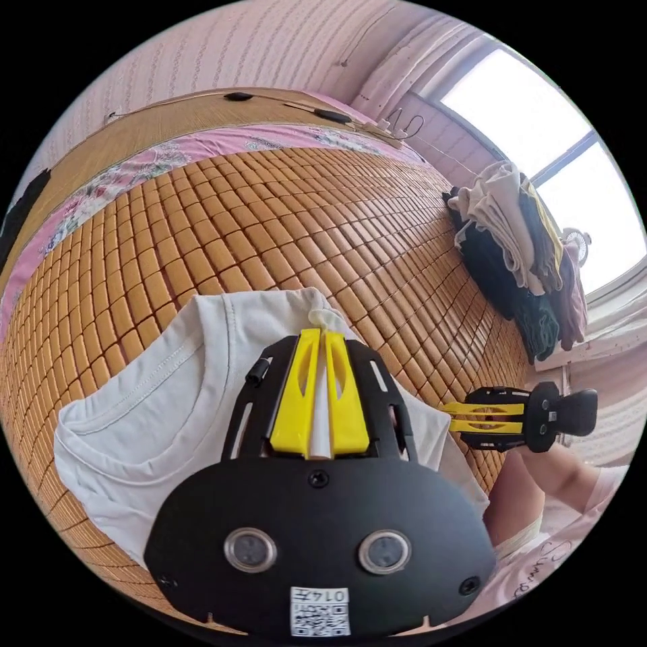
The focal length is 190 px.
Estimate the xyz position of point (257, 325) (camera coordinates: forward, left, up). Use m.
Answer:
(0.166, 0.063, 0.003)

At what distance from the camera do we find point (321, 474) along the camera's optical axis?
0.05 m

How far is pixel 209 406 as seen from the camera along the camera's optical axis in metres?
0.13

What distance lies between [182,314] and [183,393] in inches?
2.83

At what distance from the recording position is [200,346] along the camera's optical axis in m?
0.15

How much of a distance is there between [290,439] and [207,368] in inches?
4.66

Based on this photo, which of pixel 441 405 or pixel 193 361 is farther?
pixel 441 405

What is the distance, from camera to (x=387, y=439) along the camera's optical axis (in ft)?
0.20

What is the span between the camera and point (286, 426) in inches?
2.57

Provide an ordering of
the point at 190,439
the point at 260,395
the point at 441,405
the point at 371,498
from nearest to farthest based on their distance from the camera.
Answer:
the point at 371,498 < the point at 260,395 < the point at 190,439 < the point at 441,405

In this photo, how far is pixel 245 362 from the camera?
15.8 centimetres

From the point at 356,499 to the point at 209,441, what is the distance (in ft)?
0.47

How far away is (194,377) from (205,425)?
43 mm

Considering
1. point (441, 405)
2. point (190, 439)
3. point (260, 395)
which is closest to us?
point (260, 395)

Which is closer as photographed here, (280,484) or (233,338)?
(280,484)

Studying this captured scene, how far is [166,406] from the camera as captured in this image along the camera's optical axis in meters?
0.12

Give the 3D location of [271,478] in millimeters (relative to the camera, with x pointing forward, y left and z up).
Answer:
(44, 16, -44)

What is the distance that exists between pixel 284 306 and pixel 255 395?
0.11 meters

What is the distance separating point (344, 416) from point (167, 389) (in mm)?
158

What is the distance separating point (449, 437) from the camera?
8.67 inches

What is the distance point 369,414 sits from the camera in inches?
2.77

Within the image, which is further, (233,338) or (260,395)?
(233,338)

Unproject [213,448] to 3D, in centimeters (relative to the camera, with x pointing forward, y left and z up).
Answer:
(12.4, 9.4, -9.9)
